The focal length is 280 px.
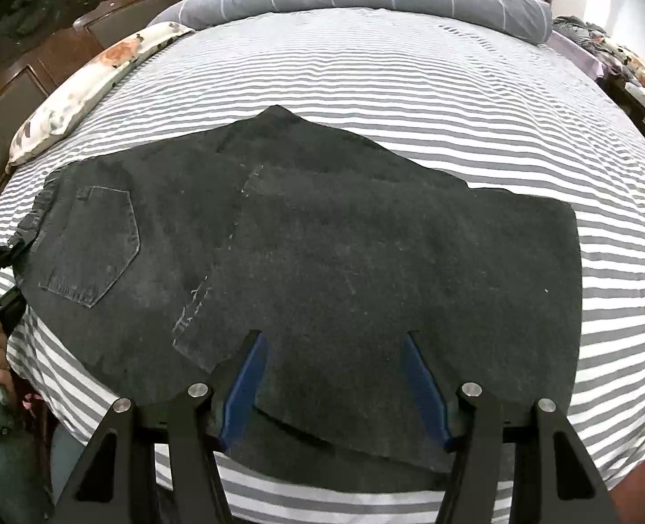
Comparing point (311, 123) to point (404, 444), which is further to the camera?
point (311, 123)

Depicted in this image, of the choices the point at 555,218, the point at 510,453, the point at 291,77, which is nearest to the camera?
the point at 510,453

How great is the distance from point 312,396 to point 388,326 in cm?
5.7

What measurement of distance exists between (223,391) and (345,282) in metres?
0.102

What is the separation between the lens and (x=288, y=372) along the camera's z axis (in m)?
0.142

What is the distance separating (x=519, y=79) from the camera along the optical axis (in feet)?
0.974

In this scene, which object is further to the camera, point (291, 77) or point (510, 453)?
point (291, 77)

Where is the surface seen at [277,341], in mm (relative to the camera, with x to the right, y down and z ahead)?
(-26, 44, 150)

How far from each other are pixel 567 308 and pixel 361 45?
0.461m

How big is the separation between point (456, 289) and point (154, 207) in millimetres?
234

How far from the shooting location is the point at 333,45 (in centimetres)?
35.5

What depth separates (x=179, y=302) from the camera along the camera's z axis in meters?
0.162

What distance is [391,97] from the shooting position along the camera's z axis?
0.252m

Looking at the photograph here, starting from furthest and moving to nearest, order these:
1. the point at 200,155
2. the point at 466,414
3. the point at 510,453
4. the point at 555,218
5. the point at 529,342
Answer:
the point at 200,155
the point at 555,218
the point at 529,342
the point at 510,453
the point at 466,414

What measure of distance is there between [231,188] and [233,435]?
17.9 centimetres

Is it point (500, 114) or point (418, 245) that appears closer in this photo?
point (418, 245)

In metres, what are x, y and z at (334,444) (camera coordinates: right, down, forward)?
(0.005, 0.093, 0.119)

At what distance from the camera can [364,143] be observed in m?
0.208

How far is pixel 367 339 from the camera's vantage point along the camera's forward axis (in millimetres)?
147

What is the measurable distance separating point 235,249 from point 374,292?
0.306 ft

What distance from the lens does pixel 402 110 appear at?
23.8 cm

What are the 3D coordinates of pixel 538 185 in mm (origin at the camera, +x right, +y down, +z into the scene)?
(193, -70, 185)

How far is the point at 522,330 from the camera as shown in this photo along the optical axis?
5.35 inches
